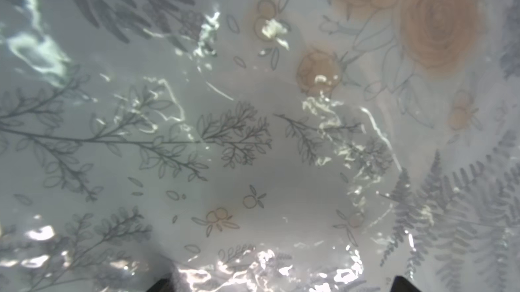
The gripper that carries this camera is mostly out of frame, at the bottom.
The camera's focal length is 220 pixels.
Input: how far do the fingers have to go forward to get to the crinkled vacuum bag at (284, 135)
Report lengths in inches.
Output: Approx. 1.0 inches.
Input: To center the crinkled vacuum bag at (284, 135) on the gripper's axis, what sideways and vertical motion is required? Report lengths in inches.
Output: 0.1 inches right; 2.2 inches up.
